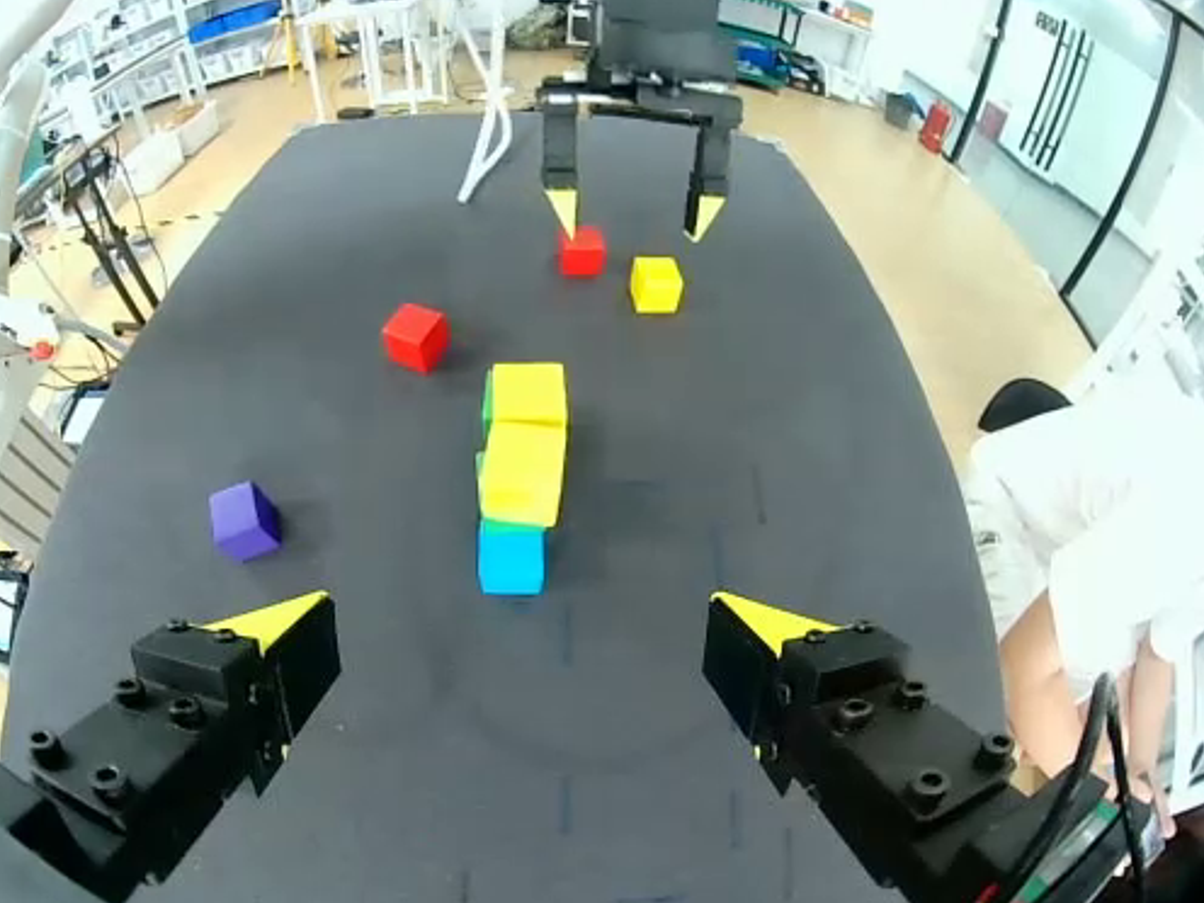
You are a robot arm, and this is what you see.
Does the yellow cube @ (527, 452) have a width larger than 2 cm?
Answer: yes
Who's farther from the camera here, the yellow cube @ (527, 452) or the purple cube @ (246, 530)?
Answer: the purple cube
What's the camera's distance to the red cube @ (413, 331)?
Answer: approx. 31.5 cm
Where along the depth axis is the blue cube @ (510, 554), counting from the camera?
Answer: approx. 23.2 cm
